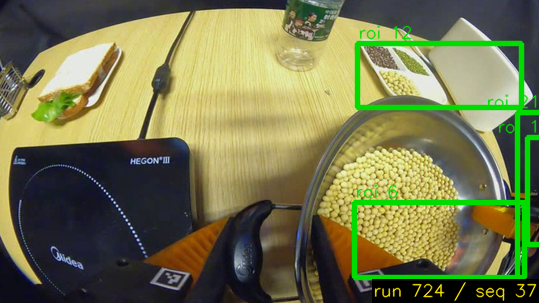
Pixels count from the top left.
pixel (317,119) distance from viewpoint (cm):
23
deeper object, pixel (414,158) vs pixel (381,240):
pixel (414,158)
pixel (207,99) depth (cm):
23
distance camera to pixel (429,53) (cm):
33
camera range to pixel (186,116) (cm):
21
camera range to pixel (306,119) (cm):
23
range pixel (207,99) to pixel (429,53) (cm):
50
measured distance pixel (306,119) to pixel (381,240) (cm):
17
